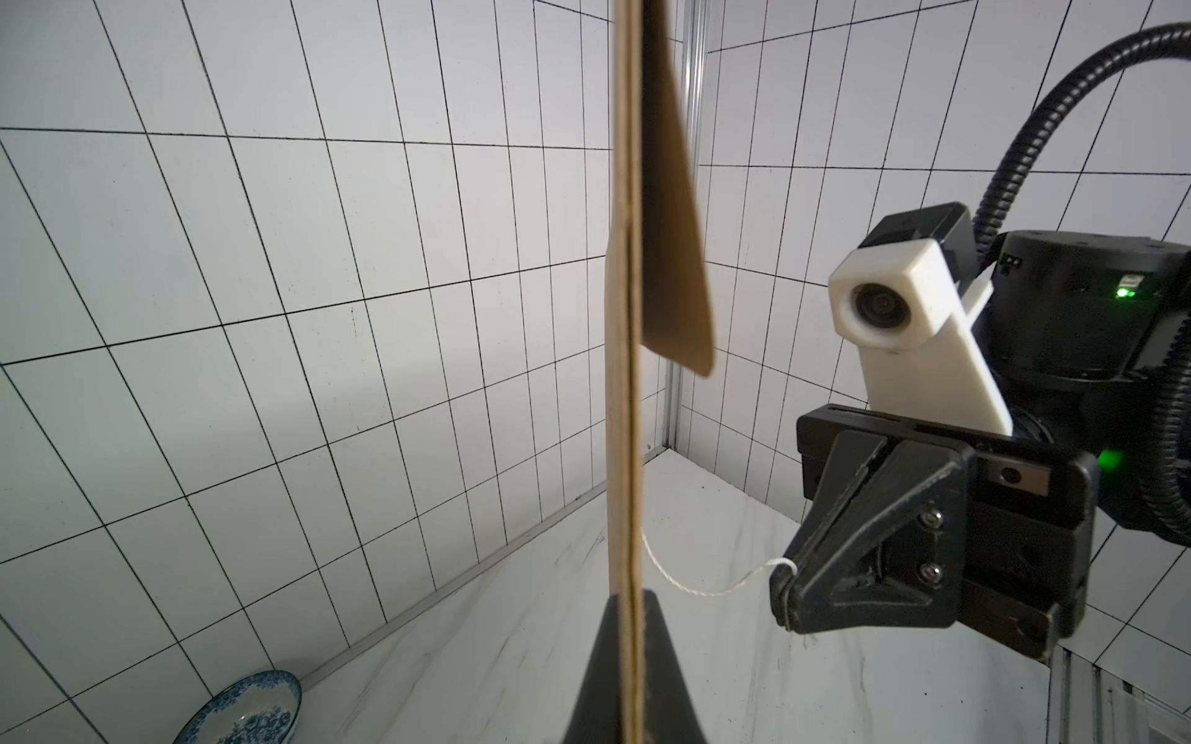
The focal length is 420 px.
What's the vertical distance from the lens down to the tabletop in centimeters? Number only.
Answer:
58.3
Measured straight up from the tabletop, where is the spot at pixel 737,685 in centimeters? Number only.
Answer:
0.0
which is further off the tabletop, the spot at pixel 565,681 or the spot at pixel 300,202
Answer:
spot at pixel 300,202
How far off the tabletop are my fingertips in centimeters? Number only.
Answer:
49.7
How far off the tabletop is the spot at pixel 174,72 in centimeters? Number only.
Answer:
63.6
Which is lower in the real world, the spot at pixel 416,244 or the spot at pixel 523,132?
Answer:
spot at pixel 416,244
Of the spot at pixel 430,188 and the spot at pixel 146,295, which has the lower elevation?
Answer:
spot at pixel 146,295
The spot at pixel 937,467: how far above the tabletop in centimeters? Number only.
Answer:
49.4
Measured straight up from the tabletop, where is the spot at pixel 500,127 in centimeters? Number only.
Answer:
61.8
